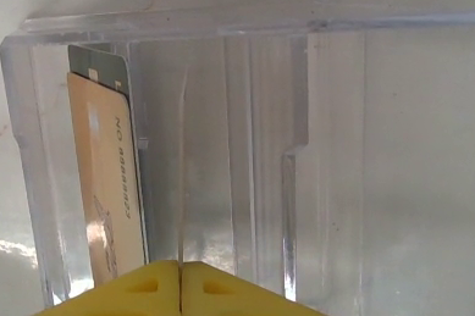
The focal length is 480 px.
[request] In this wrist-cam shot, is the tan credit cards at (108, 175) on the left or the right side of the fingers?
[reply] left
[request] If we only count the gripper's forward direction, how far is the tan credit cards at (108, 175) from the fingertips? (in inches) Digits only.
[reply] 1.1
